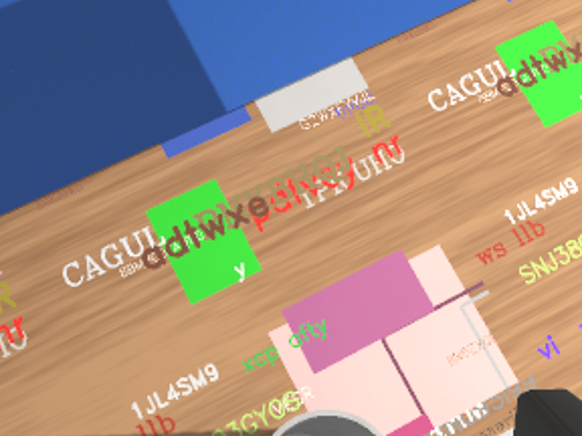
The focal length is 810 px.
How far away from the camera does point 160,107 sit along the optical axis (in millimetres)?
1462

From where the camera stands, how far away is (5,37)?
4.737 feet

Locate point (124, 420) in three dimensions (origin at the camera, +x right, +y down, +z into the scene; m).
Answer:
(-0.100, 0.121, 0.486)

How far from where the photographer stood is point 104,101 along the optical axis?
1447mm

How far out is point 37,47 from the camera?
145.0 centimetres

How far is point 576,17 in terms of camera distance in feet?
1.960

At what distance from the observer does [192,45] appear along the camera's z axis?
149.9cm

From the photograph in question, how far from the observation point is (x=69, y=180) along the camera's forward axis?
1.405 m

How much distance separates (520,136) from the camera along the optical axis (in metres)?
0.569

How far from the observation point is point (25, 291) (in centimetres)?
49.3
